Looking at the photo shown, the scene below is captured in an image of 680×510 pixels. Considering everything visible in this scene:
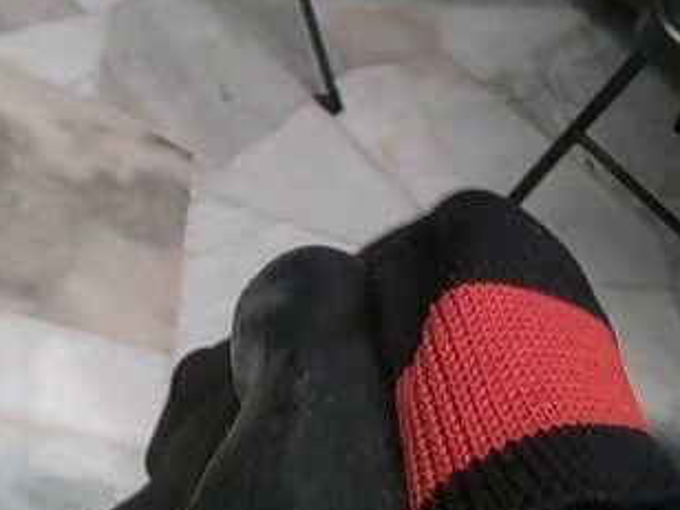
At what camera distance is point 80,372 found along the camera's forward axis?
92.2 cm

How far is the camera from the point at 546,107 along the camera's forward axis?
1.286m

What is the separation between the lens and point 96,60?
1179mm

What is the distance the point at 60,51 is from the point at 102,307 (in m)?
0.407

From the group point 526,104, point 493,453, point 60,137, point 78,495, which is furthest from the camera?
point 526,104

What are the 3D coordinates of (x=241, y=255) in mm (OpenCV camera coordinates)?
(-116, 2, 1045)

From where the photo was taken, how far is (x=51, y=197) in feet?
3.407

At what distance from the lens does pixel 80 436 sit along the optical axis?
0.884 m

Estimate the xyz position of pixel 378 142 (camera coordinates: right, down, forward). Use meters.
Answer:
(0.052, -0.148, 1.190)

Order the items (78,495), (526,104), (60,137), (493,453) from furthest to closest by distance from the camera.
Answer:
(526,104), (60,137), (78,495), (493,453)

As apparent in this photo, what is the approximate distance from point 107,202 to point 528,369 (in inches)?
40.63

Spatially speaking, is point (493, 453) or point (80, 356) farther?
point (80, 356)

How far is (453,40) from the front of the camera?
1.330 meters

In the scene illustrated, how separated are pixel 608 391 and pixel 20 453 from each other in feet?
2.899

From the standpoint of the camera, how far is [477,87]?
1.282m

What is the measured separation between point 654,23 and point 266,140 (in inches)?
20.16

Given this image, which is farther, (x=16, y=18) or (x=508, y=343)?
(x=16, y=18)

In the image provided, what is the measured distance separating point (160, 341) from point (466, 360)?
92.1 cm

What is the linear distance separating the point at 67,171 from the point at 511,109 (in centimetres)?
61.7

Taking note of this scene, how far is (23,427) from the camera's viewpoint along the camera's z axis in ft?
2.881

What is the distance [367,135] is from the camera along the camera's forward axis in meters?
1.191

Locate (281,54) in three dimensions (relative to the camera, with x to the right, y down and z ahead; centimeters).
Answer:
(-8.2, -28.0, 124.9)

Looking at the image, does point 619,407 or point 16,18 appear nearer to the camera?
point 619,407
